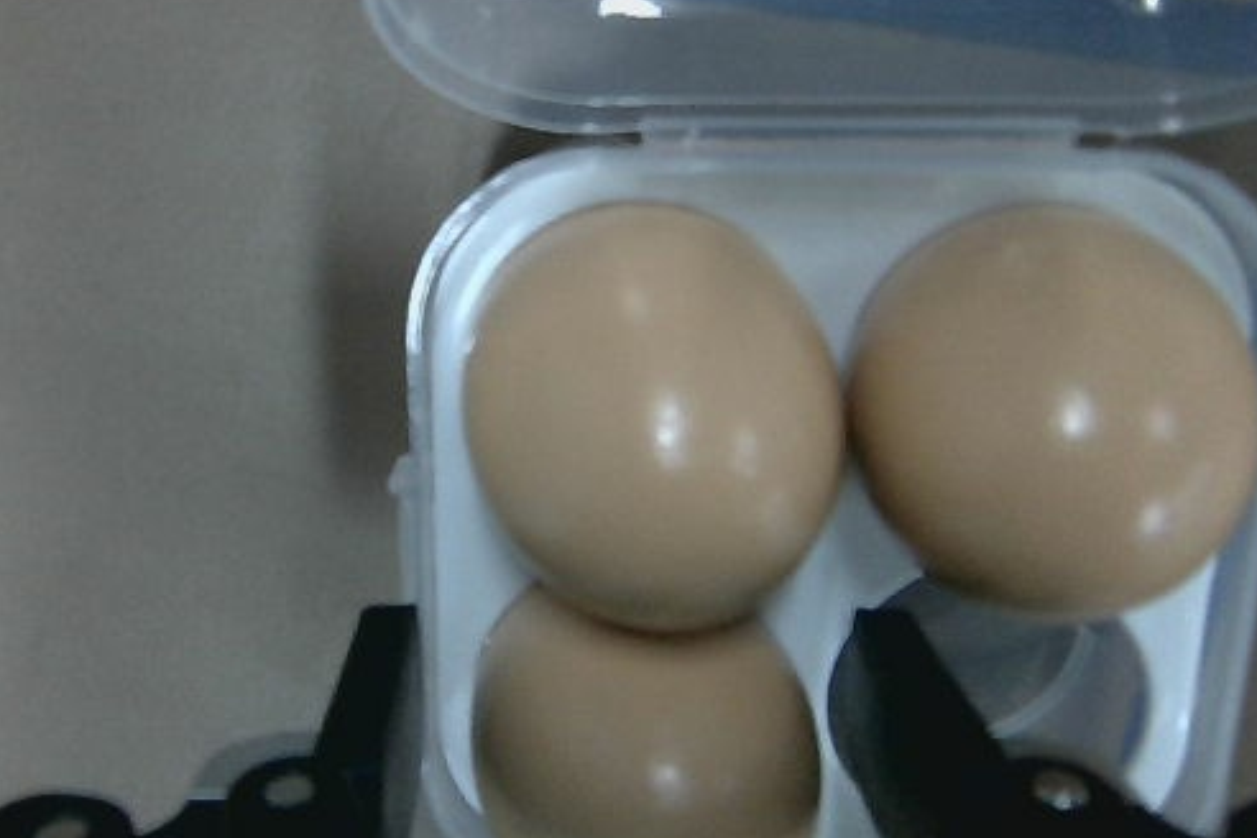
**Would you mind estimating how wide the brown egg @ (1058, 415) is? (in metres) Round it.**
The brown egg @ (1058, 415) is roughly 0.04 meters across.

